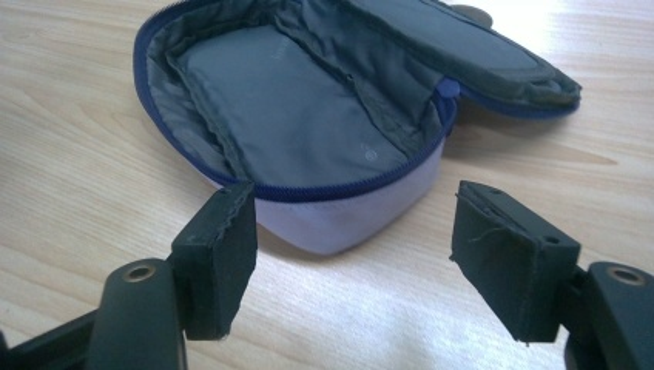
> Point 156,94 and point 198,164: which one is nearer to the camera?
point 198,164
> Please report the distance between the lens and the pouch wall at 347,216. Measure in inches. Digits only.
5.7
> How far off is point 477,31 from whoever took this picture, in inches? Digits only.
8.4
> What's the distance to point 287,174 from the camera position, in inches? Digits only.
7.3
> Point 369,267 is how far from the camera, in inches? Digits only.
6.3
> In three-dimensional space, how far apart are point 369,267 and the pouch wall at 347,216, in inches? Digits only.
1.3
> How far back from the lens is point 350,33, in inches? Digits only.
9.1
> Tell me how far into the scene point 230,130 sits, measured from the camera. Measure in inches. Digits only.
8.1
